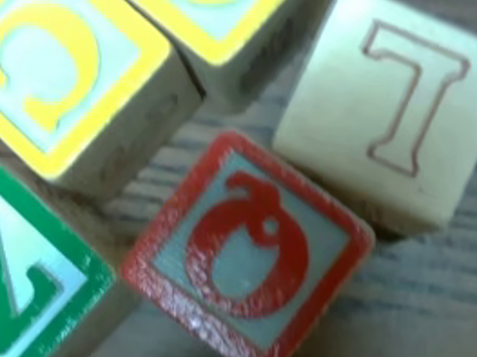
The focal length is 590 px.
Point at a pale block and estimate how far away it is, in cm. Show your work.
Pixel: (403, 86)
Opposite edges: (350, 203), (434, 19)
Size in the image = √((434 - 350)² + (203 - 19)²) = 202 px
True size ≈ 3.1 cm
Depth = focal length × true size / size in the image = 590 × 3.1 / 202 = 9.1 cm
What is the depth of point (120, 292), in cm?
10.0
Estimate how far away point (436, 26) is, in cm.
8.9
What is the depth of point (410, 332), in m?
0.119
